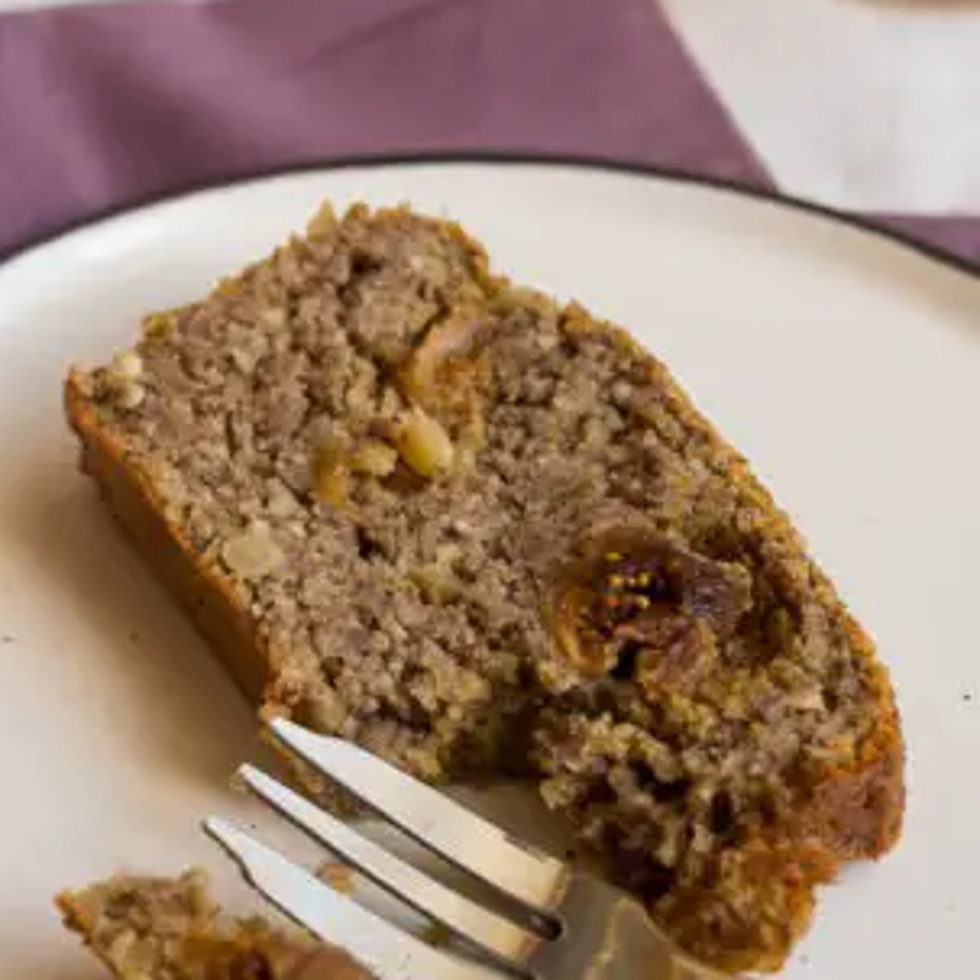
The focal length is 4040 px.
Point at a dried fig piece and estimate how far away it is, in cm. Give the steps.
Pixel: (645, 609)
Edges: (554, 616), (748, 603)
Size in pixels = √((748 − 554)² + (616 − 603)²) = 194 px
True size ≈ 2.4 cm
Depth = focal length × true size ÷ size in pixels = 4040 × 2.4 ÷ 194 = 50.0 cm
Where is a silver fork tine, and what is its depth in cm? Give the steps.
Pixel: (399, 874)
Edges: (240, 774), (525, 958)
Size in pixels = √((525 − 240)² + (958 − 774)²) = 339 px
True size ≈ 4.0 cm
Depth = focal length × true size ÷ size in pixels = 4040 × 4.0 ÷ 339 = 47.7 cm
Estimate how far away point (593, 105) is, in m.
0.624
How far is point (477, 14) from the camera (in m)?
0.632
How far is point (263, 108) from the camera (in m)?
0.612
